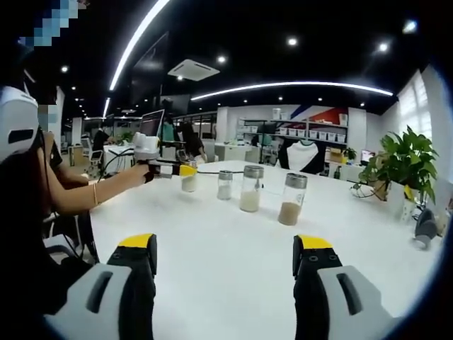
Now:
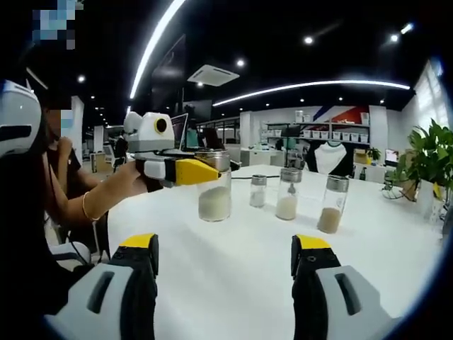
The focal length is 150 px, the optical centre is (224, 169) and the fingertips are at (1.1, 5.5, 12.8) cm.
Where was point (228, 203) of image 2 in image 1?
[196, 195]
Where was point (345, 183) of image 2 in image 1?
[302, 181]
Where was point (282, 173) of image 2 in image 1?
[245, 170]
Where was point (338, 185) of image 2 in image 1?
[296, 182]
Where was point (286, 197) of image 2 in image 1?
[249, 191]
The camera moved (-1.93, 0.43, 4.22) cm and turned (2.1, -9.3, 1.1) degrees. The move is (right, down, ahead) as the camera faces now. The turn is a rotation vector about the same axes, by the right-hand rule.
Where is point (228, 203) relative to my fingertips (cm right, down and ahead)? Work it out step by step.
Same point in image 1: (196, 195)
Lens distortion: too large to triangulate
Depth ≈ 18.5 cm
Right of the camera = (x - centre x) × depth / focal length = (228 - 224) × 18.5 / 150 = 0.5 cm
Down from the camera = (y - centre y) × depth / focal length = (203 - 169) × 18.5 / 150 = 4.2 cm
From the fingertips = (right, down, depth) - fingertips = (0.5, 4.2, 18.5) - (1.1, 5.5, 12.8) = (-0.6, -1.3, 5.7) cm
Is that point where the fingertips would close? no
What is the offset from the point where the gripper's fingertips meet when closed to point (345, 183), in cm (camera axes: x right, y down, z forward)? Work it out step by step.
Same point in image 1: (302, 181)
Lens distortion: too large to triangulate
Depth ≈ 22.9 cm
Right of the camera ≈ 24.3 cm
Down from the camera ≈ 2.8 cm
From the fingertips = (right, down, depth) - fingertips = (24.3, 2.8, 22.9) - (1.1, 5.5, 12.8) = (23.2, -2.7, 10.1) cm
Is that point where the fingertips would close? no
